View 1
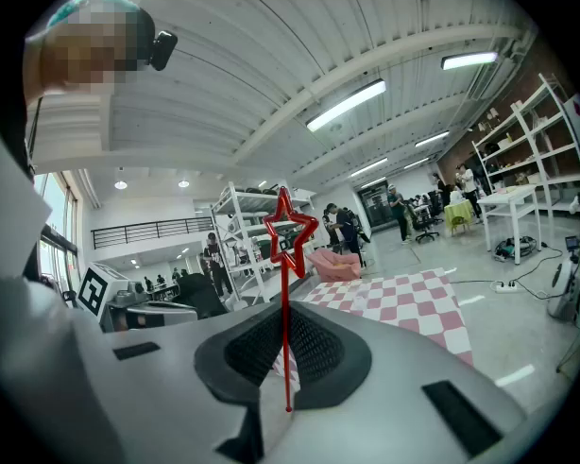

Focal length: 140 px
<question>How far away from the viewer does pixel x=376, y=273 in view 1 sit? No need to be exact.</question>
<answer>2.5 m</answer>
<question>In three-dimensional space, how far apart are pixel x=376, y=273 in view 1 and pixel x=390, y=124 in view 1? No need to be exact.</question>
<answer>3.3 m</answer>
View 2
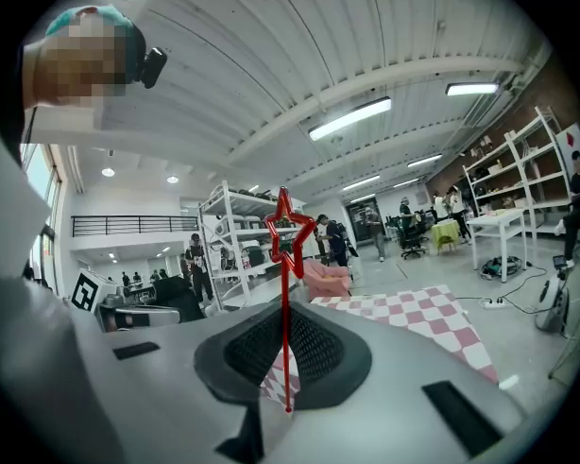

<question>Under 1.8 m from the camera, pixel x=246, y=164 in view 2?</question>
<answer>nope</answer>
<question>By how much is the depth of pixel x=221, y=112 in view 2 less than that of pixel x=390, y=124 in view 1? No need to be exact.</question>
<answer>0.9 m</answer>
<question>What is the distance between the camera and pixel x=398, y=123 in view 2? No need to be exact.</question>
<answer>2.0 m</answer>
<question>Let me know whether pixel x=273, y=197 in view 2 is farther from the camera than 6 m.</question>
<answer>nope</answer>
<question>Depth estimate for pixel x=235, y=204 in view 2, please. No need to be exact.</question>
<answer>1.8 m</answer>
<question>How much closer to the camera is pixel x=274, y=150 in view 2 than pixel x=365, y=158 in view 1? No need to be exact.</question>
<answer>1.7 m</answer>
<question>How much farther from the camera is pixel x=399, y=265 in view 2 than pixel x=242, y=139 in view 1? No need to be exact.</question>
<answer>0.9 m</answer>
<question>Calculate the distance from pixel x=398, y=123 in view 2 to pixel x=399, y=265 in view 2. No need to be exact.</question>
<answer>3.2 m</answer>
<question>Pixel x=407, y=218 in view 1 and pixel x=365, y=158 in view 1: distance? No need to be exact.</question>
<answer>2.4 m</answer>
